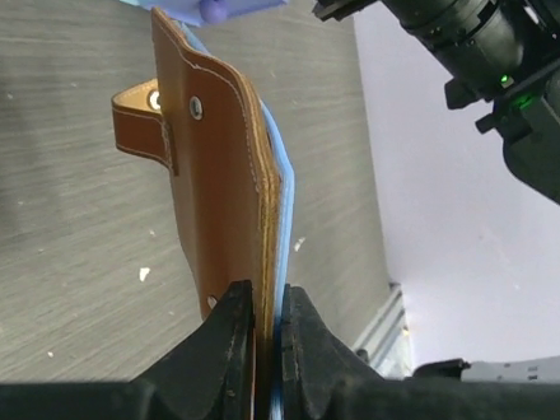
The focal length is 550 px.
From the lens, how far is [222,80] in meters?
0.135

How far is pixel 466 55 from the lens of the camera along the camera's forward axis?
33.1 cm

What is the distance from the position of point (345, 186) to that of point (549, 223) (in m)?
0.289

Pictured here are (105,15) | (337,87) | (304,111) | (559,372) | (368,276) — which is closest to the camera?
(105,15)

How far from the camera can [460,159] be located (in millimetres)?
767

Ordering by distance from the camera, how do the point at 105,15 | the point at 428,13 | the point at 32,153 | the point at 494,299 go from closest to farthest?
the point at 32,153 → the point at 428,13 → the point at 105,15 → the point at 494,299

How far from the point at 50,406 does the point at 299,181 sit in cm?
53.9

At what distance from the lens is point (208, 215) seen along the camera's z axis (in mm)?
152

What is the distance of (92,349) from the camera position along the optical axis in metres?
0.303

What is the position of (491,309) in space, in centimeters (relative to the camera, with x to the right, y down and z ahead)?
(30.6, 14.5, 79.4)

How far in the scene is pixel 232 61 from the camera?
0.466 metres

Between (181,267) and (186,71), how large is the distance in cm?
24.8

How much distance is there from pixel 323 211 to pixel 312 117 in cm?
10.5

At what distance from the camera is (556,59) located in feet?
1.064

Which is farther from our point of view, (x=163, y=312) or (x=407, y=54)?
(x=407, y=54)

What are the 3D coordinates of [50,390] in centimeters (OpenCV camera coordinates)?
(-1.4, 1.1, 3.3)

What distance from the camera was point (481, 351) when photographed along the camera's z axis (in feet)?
2.671

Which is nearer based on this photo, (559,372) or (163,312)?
(163,312)

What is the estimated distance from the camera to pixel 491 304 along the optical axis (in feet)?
2.602

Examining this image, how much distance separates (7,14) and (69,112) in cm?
5.7

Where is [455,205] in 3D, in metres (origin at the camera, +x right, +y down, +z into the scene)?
(0.247, -0.006, 0.782)

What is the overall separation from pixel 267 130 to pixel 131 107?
0.262 feet

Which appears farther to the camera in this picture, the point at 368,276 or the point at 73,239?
the point at 368,276
